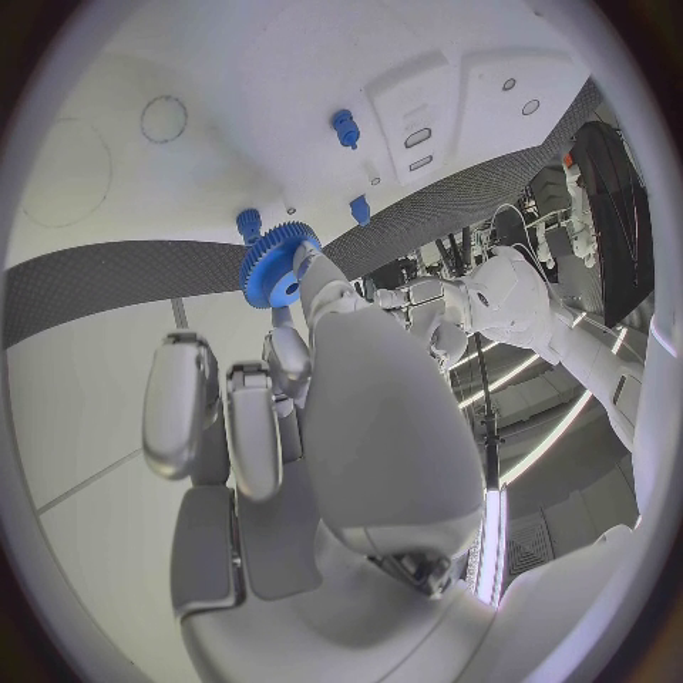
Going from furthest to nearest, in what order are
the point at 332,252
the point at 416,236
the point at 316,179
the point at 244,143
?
the point at 416,236 > the point at 332,252 > the point at 316,179 > the point at 244,143

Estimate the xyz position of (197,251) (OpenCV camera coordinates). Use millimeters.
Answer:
(-143, -75, 158)

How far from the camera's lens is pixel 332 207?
0.652 feet

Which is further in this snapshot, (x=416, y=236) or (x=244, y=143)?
(x=416, y=236)

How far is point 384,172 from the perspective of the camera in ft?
0.536

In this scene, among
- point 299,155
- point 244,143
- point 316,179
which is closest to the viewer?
point 244,143

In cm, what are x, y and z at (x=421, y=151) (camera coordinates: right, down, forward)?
(7.8, -14.0, 13.2)

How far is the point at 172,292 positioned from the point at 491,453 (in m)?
0.909

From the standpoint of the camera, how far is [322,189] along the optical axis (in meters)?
0.163

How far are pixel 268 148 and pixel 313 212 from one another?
103 mm

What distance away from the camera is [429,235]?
465mm

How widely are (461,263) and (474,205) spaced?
0.337 metres

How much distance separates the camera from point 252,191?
126 mm

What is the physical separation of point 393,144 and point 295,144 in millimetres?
78

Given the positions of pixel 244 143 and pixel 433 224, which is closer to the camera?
pixel 244 143

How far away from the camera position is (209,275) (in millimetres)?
214

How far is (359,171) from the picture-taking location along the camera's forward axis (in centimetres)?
15.3

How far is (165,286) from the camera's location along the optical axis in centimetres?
17.7

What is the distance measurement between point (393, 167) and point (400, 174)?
11 millimetres

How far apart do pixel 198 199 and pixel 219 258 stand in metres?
0.099

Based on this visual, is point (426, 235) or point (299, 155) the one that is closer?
point (299, 155)

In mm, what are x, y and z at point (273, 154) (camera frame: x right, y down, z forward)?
(-43, -102, 103)

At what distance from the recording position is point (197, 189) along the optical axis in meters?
0.095
